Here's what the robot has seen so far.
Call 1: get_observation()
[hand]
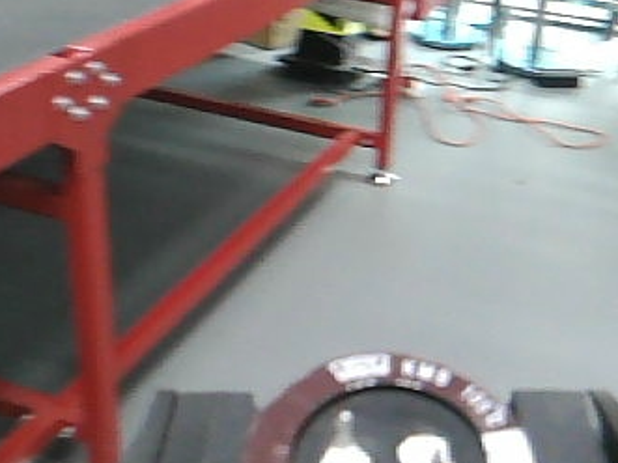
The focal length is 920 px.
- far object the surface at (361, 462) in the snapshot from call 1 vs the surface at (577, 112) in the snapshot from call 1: the surface at (577, 112) in the snapshot from call 1
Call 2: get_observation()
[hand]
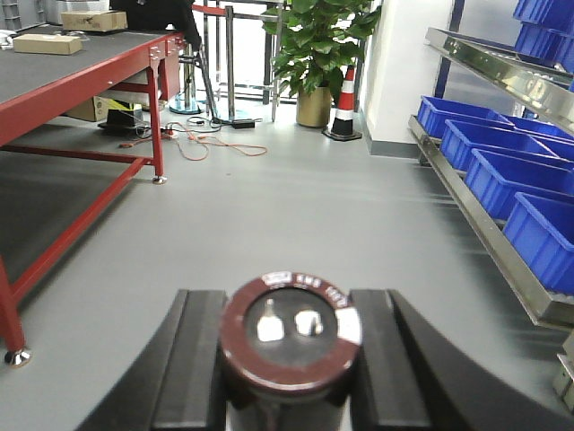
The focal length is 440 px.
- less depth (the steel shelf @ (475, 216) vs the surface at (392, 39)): the steel shelf @ (475, 216)
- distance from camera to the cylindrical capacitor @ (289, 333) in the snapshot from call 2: 0.09 m
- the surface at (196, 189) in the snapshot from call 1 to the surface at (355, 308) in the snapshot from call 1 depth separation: 0.43 m
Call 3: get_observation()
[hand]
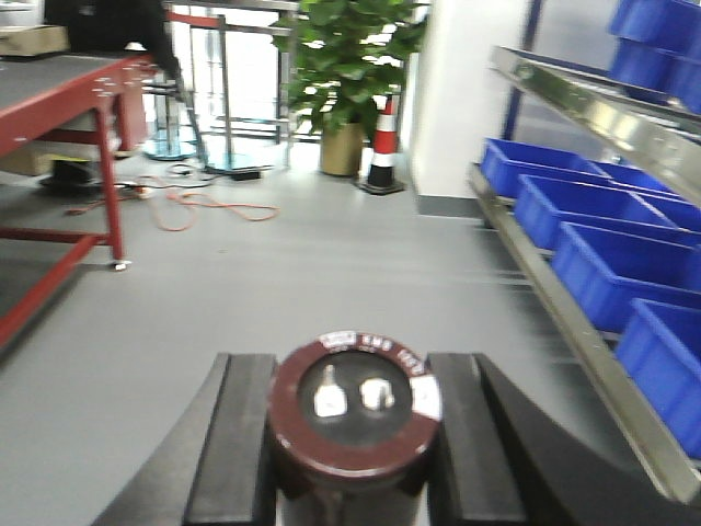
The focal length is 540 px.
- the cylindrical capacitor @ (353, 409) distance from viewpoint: 0.10 m
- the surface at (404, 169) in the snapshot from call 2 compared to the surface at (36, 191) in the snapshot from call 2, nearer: the surface at (36, 191) in the snapshot from call 2
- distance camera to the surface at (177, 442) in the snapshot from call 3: 0.09 m
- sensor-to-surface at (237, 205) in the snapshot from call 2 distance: 2.32 m
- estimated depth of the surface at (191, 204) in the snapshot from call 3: 2.64 m
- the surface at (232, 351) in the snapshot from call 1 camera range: 1.90 m
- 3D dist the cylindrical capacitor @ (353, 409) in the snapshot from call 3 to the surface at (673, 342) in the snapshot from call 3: 1.27 m
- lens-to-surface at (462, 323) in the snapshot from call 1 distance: 1.99 m
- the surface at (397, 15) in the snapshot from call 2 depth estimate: 2.62 m
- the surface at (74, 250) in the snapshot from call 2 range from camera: 1.92 m
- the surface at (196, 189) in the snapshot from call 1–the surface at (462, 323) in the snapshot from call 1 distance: 0.84 m
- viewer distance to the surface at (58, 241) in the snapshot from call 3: 2.07 m
